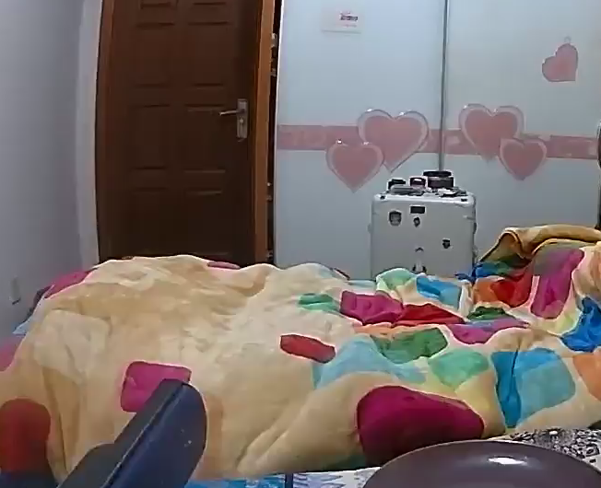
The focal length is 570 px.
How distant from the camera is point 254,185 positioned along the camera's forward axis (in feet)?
7.259

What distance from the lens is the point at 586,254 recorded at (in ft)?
3.158

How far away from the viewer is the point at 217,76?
2735mm

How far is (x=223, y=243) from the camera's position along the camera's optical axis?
287.2 centimetres

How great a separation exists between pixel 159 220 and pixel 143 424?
285.4 centimetres

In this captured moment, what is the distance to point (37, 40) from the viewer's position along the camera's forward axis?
2170mm

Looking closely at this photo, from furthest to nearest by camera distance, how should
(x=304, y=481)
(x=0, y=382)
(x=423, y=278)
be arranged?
1. (x=423, y=278)
2. (x=0, y=382)
3. (x=304, y=481)

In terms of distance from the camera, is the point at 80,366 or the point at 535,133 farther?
the point at 535,133

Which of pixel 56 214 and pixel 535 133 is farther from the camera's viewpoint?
pixel 56 214

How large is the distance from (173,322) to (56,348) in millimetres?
191

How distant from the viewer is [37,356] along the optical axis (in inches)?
29.78

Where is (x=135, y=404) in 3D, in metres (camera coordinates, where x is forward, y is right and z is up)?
(0.680, -0.217, -0.199)

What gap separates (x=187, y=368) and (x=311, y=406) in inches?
7.25

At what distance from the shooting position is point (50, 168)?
2452 millimetres

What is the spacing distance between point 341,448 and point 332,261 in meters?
1.692

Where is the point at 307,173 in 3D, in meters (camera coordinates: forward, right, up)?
(2.253, 0.025, 0.279)

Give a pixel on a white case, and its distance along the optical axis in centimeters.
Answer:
(421, 229), 190.0 centimeters

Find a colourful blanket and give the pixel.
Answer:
[394,349]

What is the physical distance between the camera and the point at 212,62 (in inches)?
107.23
